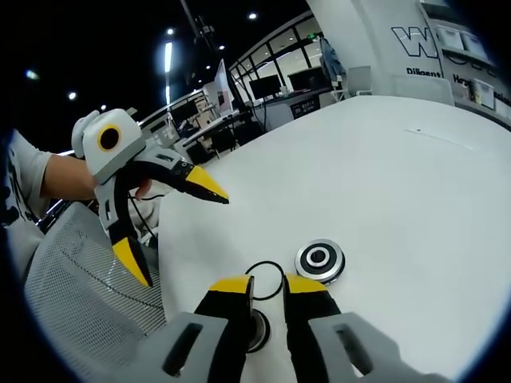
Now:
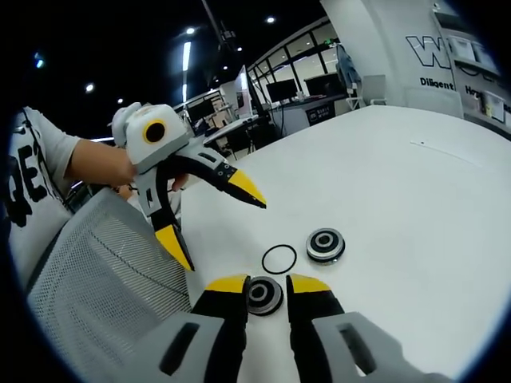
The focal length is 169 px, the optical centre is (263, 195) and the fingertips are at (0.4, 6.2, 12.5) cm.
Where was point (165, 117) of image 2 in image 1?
[118, 122]
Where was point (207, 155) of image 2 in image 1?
[165, 156]
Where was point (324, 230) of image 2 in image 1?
[317, 242]
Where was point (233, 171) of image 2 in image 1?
[191, 168]
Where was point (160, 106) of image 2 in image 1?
[114, 111]
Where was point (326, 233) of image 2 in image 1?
[320, 247]
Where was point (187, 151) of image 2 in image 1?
[144, 154]
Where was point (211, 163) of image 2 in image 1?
[168, 164]
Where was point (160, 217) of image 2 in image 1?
[118, 229]
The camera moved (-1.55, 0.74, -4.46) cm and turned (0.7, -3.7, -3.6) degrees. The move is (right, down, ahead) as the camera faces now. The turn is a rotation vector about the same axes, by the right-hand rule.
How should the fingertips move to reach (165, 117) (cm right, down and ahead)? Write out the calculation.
In image 1: (118, 122)
Lens distortion: too large to triangulate
Estimated depth: about 14.4 cm
Right of the camera: about -10.4 cm
Down from the camera: about -8.3 cm
Offset = (right, down, depth) - fingertips = (-10.4, -8.3, 14.4) - (0.4, 6.2, 12.5) = (-10.8, -14.5, 1.9) cm
Would the fingertips close on that exact spot? no
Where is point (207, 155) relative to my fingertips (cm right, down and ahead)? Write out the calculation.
In image 1: (165, 156)
Lens distortion: too large to triangulate
Estimated depth: about 19.0 cm
Right of the camera: about -6.6 cm
Down from the camera: about -4.7 cm
Offset = (right, down, depth) - fingertips = (-6.6, -4.7, 19.0) - (0.4, 6.2, 12.5) = (-7.0, -10.9, 6.5) cm
Would the fingertips close on that exact spot? no
